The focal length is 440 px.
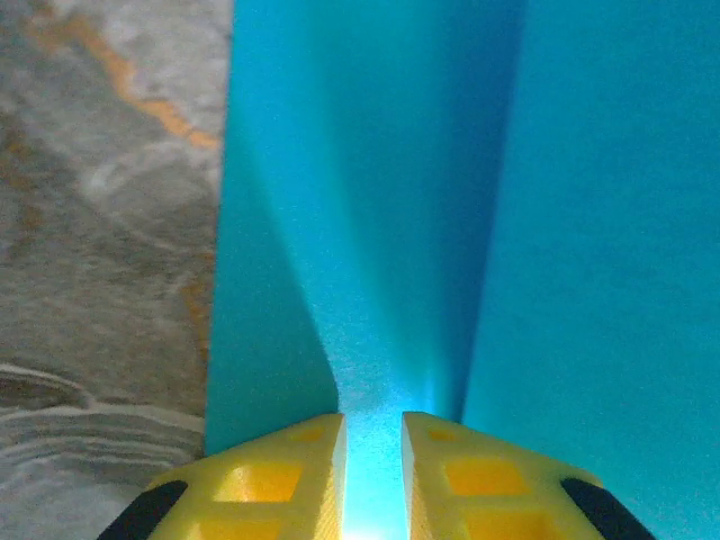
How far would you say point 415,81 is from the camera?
0.207 ft

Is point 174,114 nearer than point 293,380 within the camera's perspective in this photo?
Yes

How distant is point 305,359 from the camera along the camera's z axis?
7.6 cm

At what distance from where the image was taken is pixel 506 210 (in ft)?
0.244

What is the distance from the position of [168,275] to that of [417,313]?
4.3 cm

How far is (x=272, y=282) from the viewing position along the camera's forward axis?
67 mm

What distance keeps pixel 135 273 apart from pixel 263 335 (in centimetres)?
2.2

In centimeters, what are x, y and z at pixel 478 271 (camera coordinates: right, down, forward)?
(2.1, 0.0, 8.0)

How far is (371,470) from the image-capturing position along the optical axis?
3.78 inches

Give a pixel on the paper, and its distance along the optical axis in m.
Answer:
(370, 226), 0.071 m

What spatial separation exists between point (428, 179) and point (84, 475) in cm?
6.6

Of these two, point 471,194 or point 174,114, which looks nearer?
point 174,114

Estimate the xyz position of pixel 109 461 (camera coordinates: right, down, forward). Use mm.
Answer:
(-36, 27, 62)

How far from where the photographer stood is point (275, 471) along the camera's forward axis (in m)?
0.071

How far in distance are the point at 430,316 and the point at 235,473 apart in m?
0.042

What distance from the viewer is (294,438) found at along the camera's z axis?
0.076 meters

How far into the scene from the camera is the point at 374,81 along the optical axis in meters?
0.061
